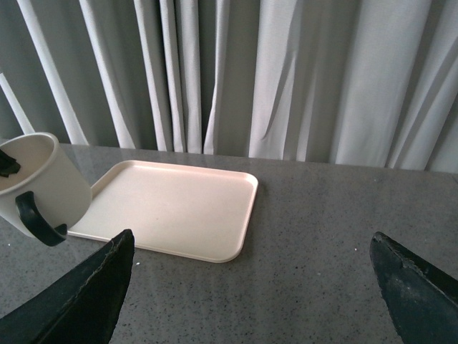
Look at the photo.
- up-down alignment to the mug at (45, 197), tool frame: 8.8 cm down
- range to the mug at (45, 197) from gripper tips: 25.8 cm
